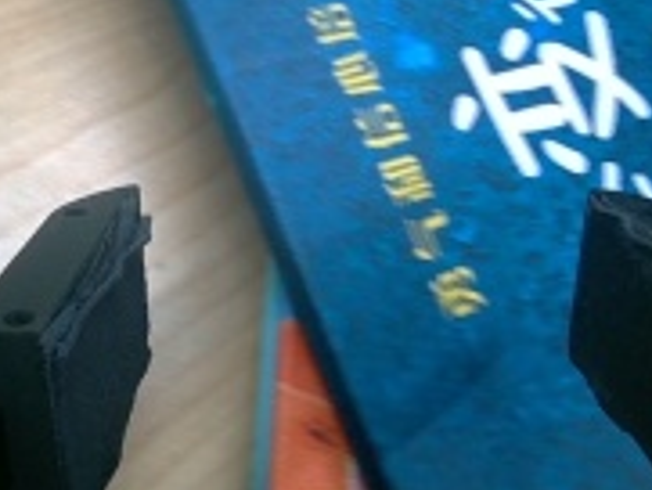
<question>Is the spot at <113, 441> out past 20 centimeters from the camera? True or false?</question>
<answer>False</answer>
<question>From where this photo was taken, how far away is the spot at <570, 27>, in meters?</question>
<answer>Close to 0.157 meters.</answer>
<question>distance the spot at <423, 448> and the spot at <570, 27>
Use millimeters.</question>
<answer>Straight line: 96 millimeters.</answer>
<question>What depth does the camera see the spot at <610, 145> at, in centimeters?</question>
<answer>The spot at <610, 145> sits about 14.6 centimeters away.</answer>
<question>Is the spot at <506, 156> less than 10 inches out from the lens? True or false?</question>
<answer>True</answer>
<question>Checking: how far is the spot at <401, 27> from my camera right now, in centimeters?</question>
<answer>About 13.9 centimeters from the camera.</answer>
